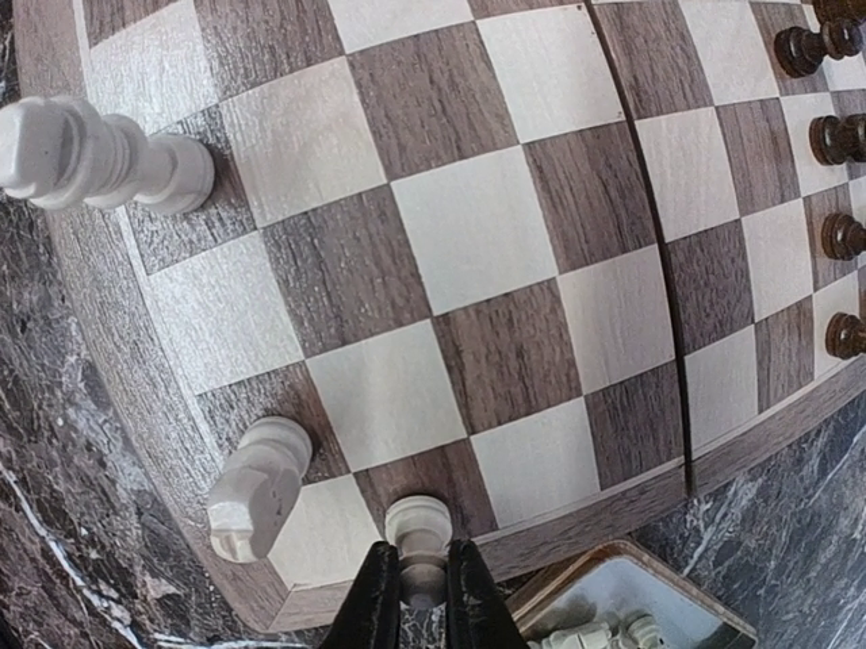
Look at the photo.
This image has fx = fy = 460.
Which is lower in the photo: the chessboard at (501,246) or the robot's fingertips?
the robot's fingertips
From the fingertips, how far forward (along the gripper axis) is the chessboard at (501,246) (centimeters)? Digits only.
3.5
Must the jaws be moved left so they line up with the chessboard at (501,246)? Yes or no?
no
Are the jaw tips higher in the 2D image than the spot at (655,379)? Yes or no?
no
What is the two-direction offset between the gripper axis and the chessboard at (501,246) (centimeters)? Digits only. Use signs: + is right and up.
(1.7, 6.0)
